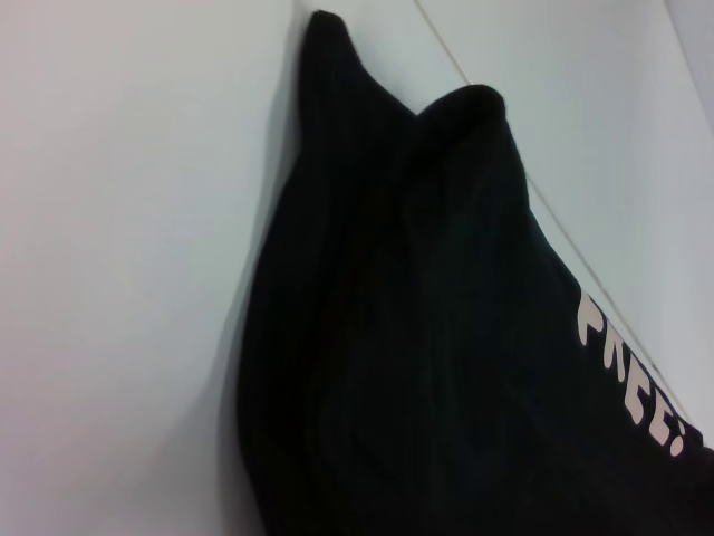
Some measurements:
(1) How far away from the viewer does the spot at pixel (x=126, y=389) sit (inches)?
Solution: The camera is 6.3 in from the spot at pixel (x=126, y=389).
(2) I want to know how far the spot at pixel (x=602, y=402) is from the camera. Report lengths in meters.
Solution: I'd say 0.364 m.
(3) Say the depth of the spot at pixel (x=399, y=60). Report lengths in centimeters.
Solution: 30.0 cm, roughly.
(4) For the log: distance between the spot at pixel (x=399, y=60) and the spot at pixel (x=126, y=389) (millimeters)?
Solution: Somewhere around 199 mm.
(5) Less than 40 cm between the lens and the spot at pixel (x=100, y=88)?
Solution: yes
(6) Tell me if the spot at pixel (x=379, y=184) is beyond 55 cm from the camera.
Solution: no
